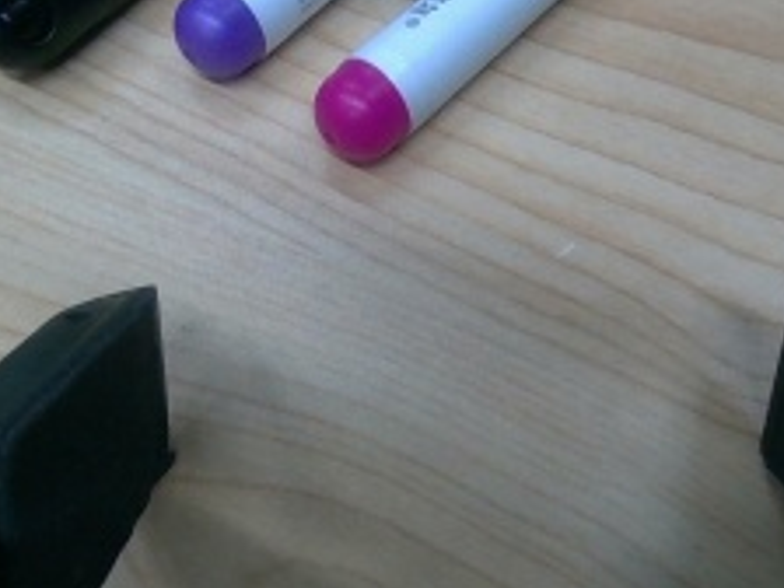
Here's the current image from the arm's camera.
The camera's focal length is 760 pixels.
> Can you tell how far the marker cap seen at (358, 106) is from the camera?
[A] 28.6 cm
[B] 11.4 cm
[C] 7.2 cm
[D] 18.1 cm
[B]
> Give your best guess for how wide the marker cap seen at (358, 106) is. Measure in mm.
14 mm
